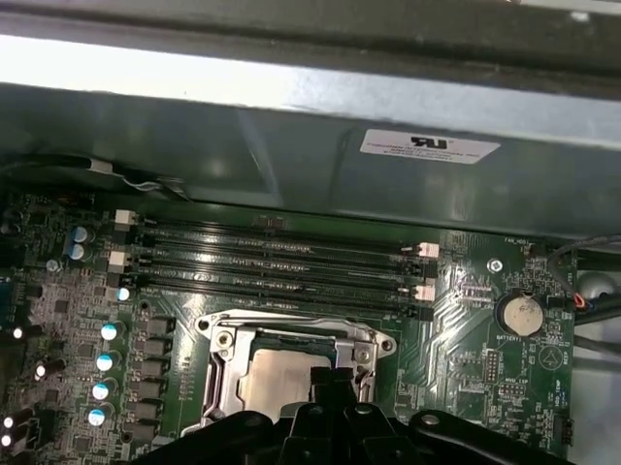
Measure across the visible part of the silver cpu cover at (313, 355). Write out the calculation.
Actual size ≈ 9.5 cm
Edges: (207, 371), (396, 344)
Apparent size = √((396 − 207)² + (371 − 344)²) = 191 px
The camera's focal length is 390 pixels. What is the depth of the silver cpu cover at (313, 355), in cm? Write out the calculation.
Distance = focal length × actual size / apparent size = 390 × 9.5 / 191 = 19.4 cm
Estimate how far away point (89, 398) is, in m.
0.193
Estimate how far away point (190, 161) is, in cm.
14.1
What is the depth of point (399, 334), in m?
0.196
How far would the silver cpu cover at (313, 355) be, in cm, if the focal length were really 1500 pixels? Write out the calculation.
Distance = focal length × actual size / apparent size = 1500 × 9.5 / 191 = 74.6 cm
